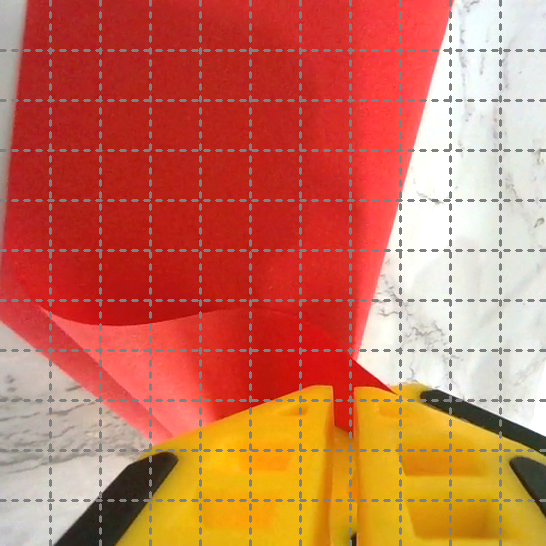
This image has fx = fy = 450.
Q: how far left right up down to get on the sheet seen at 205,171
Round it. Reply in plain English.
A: Go 0.03 m left and 0.05 m up.
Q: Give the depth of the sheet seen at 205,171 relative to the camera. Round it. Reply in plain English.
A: It's about 0.09 m away.
